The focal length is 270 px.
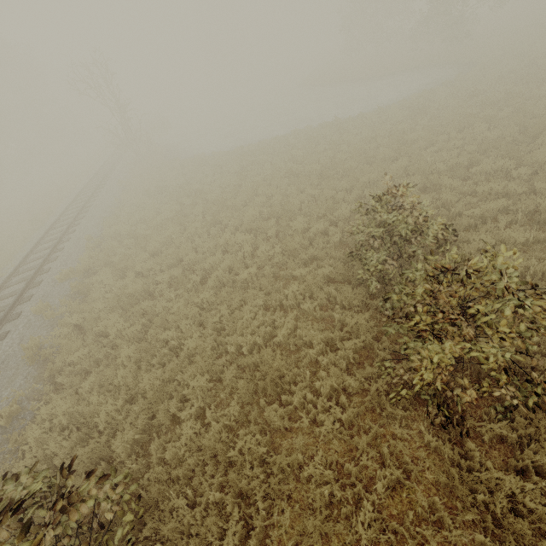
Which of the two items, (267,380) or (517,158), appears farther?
(517,158)

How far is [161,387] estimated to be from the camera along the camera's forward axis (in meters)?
6.22

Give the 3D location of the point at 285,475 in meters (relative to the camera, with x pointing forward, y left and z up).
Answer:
(4.60, -0.21, -3.42)

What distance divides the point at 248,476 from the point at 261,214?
9.52 metres

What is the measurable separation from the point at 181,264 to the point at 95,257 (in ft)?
15.9

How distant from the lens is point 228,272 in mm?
9289

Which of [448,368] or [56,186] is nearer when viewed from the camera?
[448,368]

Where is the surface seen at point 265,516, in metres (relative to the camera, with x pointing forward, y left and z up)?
(4.26, 0.11, -3.80)

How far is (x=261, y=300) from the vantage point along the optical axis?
25.1ft

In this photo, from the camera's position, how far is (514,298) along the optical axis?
3.24m

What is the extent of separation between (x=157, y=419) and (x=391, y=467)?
4496 mm

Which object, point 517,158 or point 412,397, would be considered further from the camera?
point 517,158

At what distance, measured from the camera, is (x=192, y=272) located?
9.95 metres

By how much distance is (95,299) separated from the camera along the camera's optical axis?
31.1 feet

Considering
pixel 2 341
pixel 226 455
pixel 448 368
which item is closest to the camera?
pixel 448 368

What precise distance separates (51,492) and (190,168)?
19363mm

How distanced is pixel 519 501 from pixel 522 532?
0.37 metres

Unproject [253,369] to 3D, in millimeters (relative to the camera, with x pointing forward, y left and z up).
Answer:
(6371, 448, -2260)

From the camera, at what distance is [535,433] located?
399 cm

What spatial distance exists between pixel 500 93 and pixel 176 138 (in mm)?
32142

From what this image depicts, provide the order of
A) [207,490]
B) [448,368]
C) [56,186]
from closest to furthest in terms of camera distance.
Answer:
[448,368]
[207,490]
[56,186]

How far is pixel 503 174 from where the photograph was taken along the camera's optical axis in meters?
9.16

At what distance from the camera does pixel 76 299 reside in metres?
10.4
